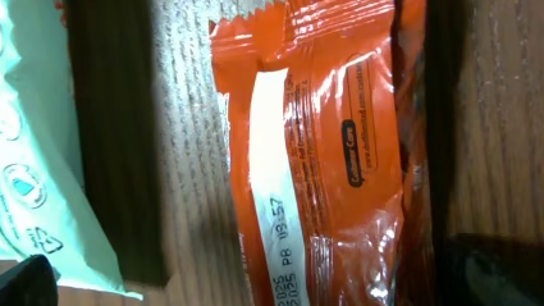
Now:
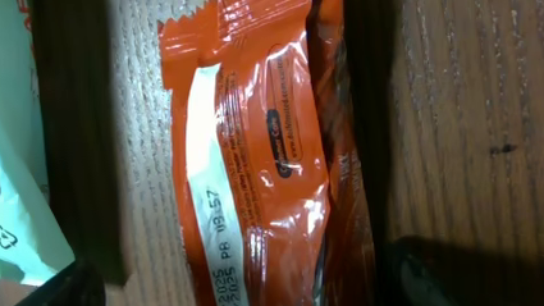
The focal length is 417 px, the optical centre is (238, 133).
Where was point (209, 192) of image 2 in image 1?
[272, 200]
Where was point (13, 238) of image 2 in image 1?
[58, 244]
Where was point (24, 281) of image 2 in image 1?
[61, 282]
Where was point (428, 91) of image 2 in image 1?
[496, 98]
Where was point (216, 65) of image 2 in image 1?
[282, 71]
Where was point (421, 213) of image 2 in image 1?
[484, 218]
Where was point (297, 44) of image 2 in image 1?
[379, 54]
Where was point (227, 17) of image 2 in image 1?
[294, 21]
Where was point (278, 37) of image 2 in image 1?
[356, 45]
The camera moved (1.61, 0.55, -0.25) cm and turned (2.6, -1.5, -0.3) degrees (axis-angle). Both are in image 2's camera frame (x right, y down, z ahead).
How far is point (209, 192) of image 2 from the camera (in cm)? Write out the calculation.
Match in image 1: (272, 200)
Lens distortion: small
Without the rotation = (272, 200) rotated by (-2.6, 1.5, 0.3) degrees = (283, 220)
Disparity in x = 283 - 209 = 74 px
Pixels from centre = 283 - 238 = 45 px
Depth = (focal length · move right - pixels from centre · move ahead) / disparity = (417 · 1.61 - 45 · (-0.25)) / 74 = (671.37 - (-11.25)) / 74 = 682.62 / 74 = 9.2 cm
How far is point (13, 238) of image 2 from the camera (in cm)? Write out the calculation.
Match in image 1: (58, 244)
Lens distortion: small
Without the rotation = (58, 244) rotated by (-2.6, 1.5, 0.3) degrees = (68, 262)
Disparity in x = 68 - 13 = 55 px
Pixels from centre = 68 - 238 = -170 px
Depth = (focal length · move right - pixels from centre · move ahead) / disparity = (417 · 1.61 - (-170) · (-0.25)) / 55 = (671.37 - 42.5) / 55 = 628.87 / 55 = 11.4 cm
